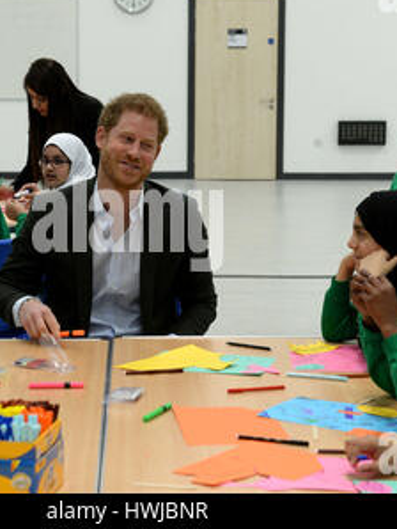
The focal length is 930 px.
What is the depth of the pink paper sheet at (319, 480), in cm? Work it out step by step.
Edge pixels: (225, 486), (356, 488)
Actual size parallel to the image plane ≈ 23.6 cm
Size in the image = sqrt((356 - 225)^2 + (488 - 486)^2) = 131 px
Depth = focal length * actual size / size in the image = 930 * 23.6 / 131 = 167.5 cm
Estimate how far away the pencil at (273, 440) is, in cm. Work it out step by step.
Edge pixels: (237, 437), (309, 443)
Actual size parallel to the image plane ≈ 14.5 cm
Size in the image = sqrt((309 - 237)^2 + (443 - 437)^2) = 72 px
Depth = focal length * actual size / size in the image = 930 * 14.5 / 72 = 187.3 cm
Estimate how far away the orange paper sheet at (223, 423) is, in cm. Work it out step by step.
Edge pixels: (177, 425), (282, 427)
Actual size parallel to the image plane ≈ 22.2 cm
Size in the image = sqrt((282 - 177)^2 + (427 - 425)^2) = 105 px
Depth = focal length * actual size / size in the image = 930 * 22.2 / 105 = 196.6 cm
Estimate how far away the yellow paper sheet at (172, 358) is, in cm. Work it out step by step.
Edge pixels: (116, 366), (229, 363)
Actual size parallel to the image plane ≈ 29.3 cm
Size in the image = sqrt((229 - 116)^2 + (366 - 363)^2) = 113 px
Depth = focal length * actual size / size in the image = 930 * 29.3 / 113 = 241.1 cm
